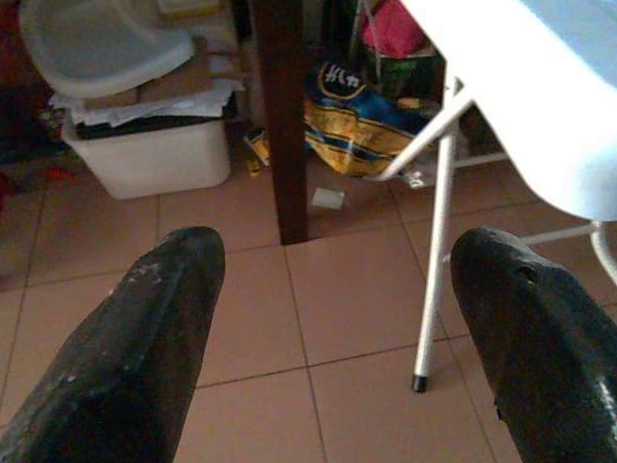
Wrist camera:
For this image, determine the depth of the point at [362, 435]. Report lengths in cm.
76.6
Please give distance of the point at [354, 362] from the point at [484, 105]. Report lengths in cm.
70.7
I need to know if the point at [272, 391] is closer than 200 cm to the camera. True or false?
true
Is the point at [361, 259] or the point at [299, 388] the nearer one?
point at [299, 388]
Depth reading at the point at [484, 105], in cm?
19.5
